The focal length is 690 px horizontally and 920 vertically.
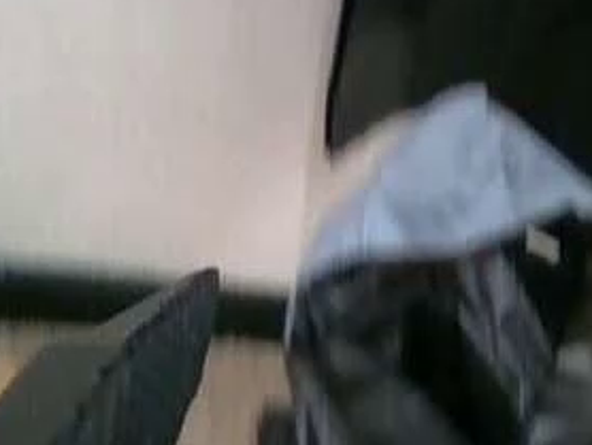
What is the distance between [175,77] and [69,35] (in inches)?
2.71

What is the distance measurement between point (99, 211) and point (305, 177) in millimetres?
160

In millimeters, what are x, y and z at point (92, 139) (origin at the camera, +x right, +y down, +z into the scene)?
(-143, -44, 543)

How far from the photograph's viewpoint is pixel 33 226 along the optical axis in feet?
1.910

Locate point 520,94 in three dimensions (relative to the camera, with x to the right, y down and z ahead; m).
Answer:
(0.169, -0.073, 0.506)

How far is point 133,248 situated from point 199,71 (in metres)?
0.140

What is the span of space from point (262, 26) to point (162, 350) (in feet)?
1.349

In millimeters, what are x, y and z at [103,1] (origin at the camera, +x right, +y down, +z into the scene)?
(-121, -107, 490)

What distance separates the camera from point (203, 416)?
0.600m

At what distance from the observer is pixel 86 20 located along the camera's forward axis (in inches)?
19.56

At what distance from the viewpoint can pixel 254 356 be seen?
64.4cm

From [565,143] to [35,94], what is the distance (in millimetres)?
380

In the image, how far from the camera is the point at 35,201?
571 mm

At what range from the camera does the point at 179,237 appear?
0.594m

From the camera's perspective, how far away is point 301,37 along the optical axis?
50.6 centimetres

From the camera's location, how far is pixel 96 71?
516 millimetres

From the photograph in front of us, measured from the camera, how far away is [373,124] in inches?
19.44
